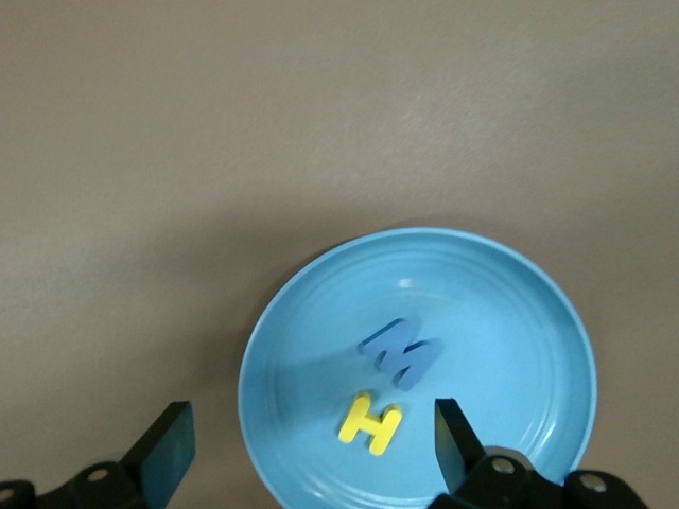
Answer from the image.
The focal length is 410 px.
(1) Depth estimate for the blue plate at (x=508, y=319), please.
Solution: 23.7 cm
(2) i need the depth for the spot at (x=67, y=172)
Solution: 23.3 cm
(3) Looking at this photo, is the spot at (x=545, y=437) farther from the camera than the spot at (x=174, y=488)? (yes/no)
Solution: yes
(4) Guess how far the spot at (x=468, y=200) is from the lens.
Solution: 23.3 cm
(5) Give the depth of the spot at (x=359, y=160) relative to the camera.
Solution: 23.1 cm
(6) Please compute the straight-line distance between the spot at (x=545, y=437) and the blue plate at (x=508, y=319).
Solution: 7.5 cm
